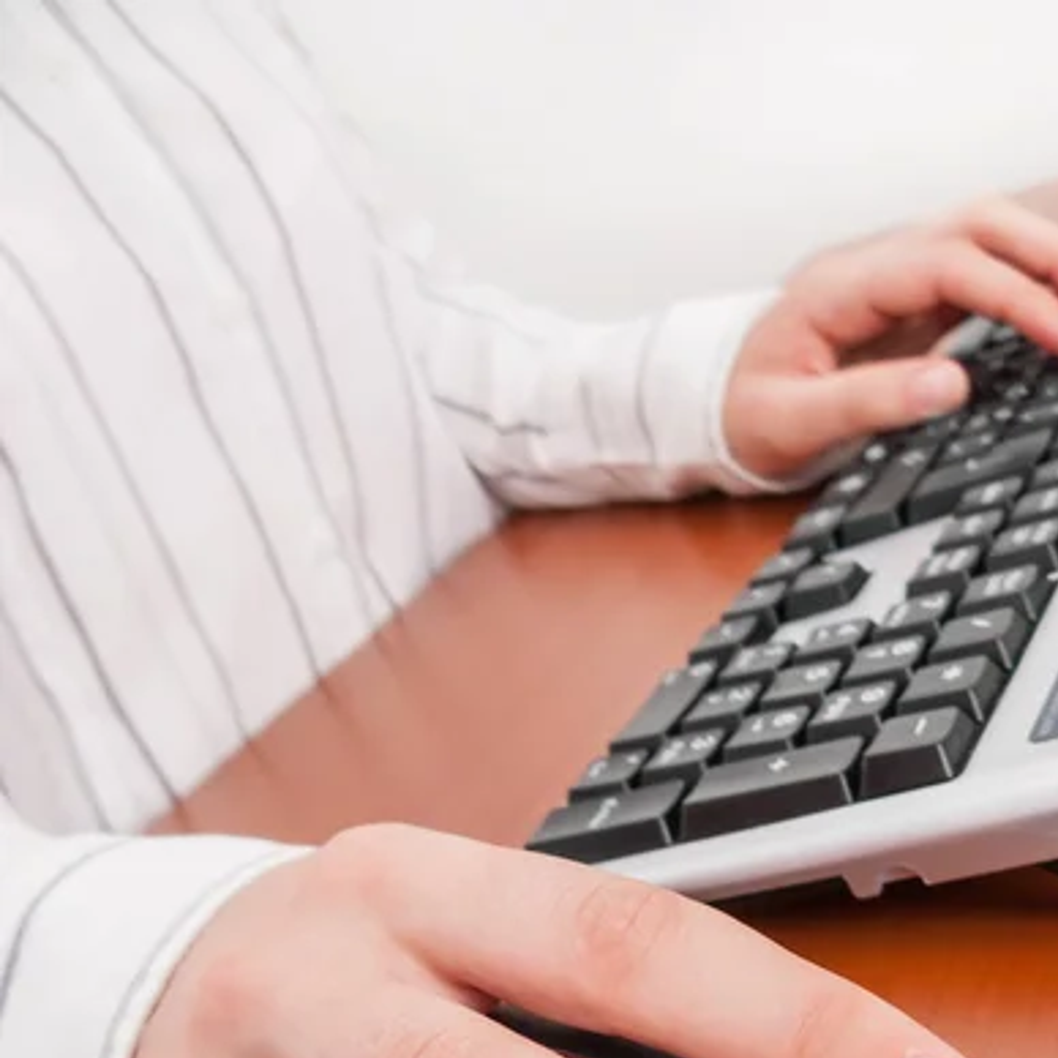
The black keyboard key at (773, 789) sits 411 millimeters from the camera.
